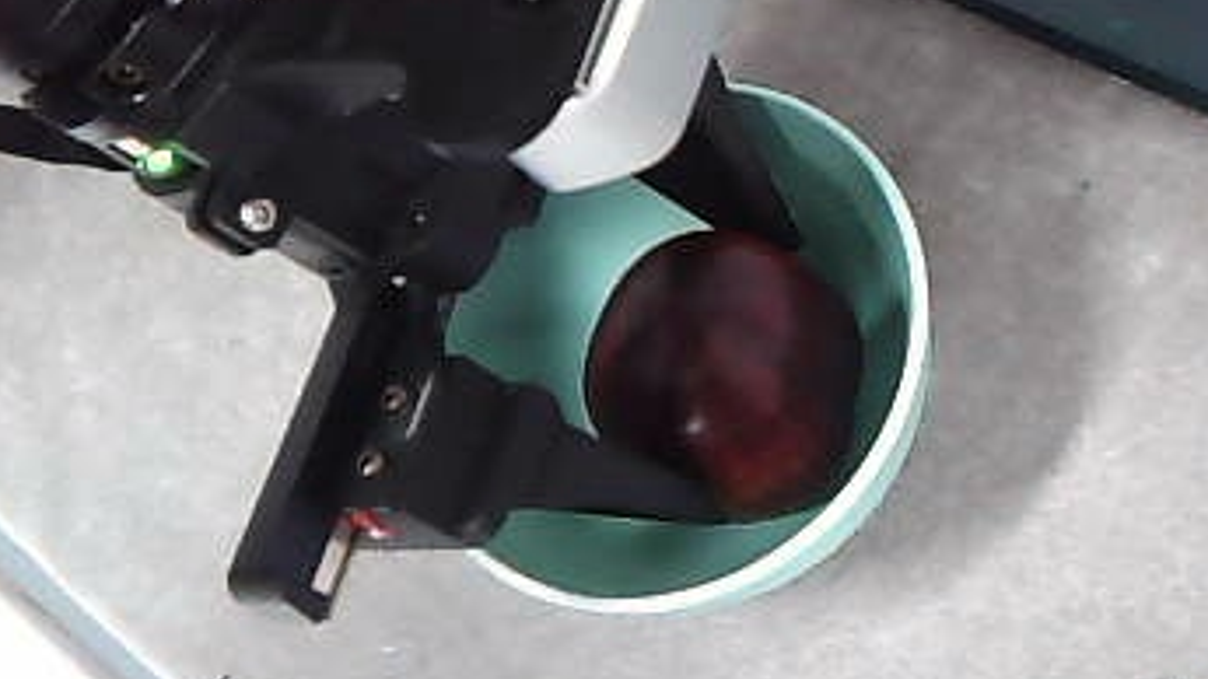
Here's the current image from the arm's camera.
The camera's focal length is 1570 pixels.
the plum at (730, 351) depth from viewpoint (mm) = 316
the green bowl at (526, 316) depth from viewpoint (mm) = 366
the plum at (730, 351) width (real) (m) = 0.06
